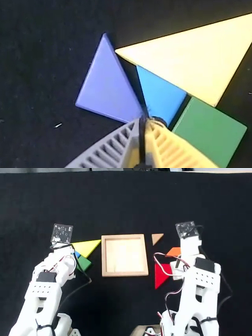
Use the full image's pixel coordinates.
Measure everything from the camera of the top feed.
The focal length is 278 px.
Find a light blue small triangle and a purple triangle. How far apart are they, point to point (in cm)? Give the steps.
Light blue small triangle: at (159, 97), depth ≈ 15.9 cm
Purple triangle: at (107, 83), depth ≈ 16.2 cm
Difference across the image ≈ 3.1 cm
Depth difference = 16.2 - 15.9 = 0.3 cm
Total distance = sqrt(difference across the image^2 + depth difference^2) = sqrt(3.1^2 + 0.3^2) = 3.1 cm
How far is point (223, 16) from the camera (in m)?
0.179
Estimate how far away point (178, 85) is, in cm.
16.1
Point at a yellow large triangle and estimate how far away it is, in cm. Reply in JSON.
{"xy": [200, 54], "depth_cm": 16.4}
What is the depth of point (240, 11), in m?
0.179
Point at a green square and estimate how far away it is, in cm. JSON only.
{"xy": [209, 131], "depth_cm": 15.4}
